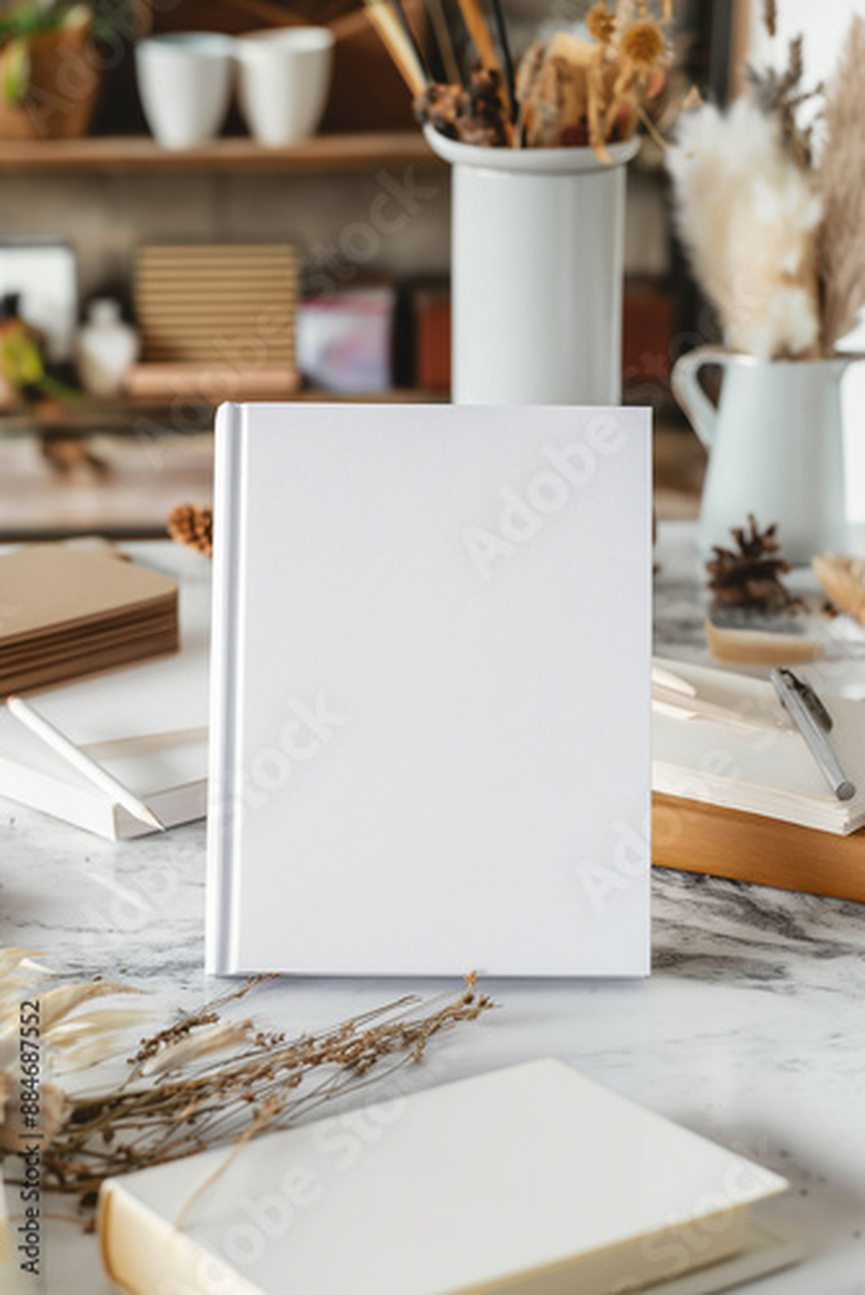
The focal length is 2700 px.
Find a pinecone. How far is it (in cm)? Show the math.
Position in the image: (752, 571)
Edges: (731, 532), (770, 609)
Size in the image = sqrt((770 - 731)**2 + (609 - 532)**2) = 86 px
Physical size ~ 5.0 cm
Depth = focal length * physical size / size in the image = 2700 * 5.0 / 86 = 157.0 cm
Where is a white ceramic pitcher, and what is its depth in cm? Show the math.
Position in the image: (770, 446)
Edges: (734, 353), (809, 560)
Size in the image = sqrt((809 - 734)**2 + (560 - 353)**2) = 220 px
Physical size ~ 13.1 cm
Depth = focal length * physical size / size in the image = 2700 * 13.1 / 220 = 160.8 cm
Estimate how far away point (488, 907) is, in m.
1.12
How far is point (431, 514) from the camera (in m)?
1.12
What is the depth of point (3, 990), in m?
1.01
